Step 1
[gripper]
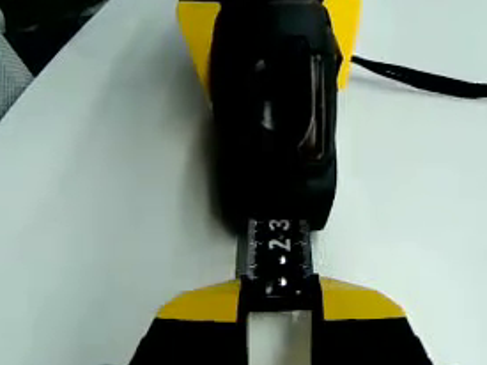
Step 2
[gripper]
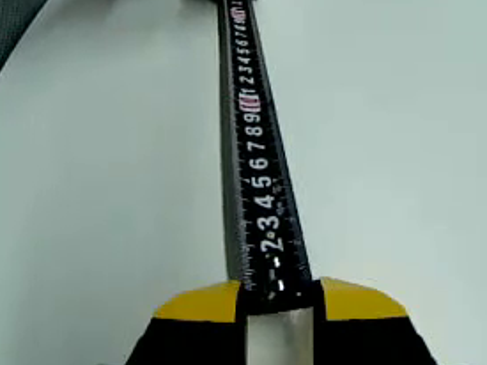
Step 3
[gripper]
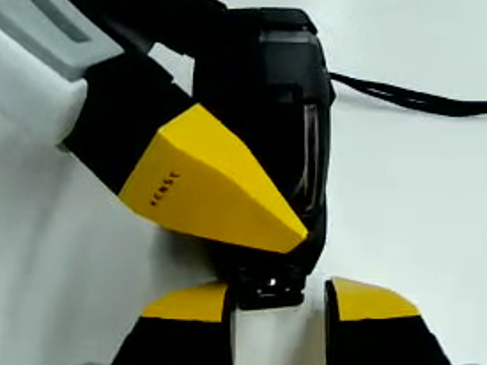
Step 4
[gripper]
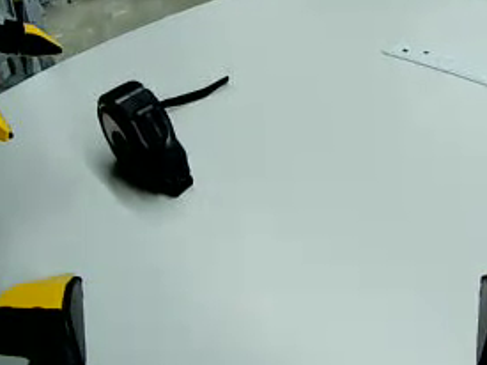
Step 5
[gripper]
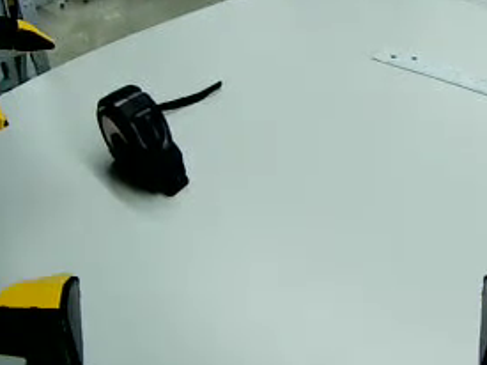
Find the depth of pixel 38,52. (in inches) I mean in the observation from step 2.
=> approximately 10.4 inches
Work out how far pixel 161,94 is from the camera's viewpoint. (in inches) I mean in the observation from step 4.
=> approximately 18.4 inches
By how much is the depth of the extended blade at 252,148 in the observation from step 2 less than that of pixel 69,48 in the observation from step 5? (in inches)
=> 100.6 inches
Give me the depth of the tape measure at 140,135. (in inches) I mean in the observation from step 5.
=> approximately 12.6 inches
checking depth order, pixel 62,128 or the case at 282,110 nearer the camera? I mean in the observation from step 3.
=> pixel 62,128
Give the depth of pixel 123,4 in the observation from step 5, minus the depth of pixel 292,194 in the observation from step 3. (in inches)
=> 134.8 inches
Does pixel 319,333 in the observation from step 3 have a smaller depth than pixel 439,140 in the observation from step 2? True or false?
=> true
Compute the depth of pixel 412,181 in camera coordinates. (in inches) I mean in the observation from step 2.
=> approximately 6.6 inches
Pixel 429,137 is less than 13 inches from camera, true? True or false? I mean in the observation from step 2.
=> true
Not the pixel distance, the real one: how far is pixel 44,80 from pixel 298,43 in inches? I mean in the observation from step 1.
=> approximately 9.4 inches
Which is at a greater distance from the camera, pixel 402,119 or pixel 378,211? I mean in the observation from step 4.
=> pixel 402,119
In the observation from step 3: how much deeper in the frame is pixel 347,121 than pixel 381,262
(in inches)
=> approximately 2.4 inches
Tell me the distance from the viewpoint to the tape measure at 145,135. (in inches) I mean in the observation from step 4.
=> approximately 12.1 inches
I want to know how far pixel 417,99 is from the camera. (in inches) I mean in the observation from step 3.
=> approximately 8.2 inches
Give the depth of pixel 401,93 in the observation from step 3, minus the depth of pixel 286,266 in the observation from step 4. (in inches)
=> -2.3 inches
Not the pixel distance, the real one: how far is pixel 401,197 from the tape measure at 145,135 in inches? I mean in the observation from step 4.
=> approximately 8.8 inches
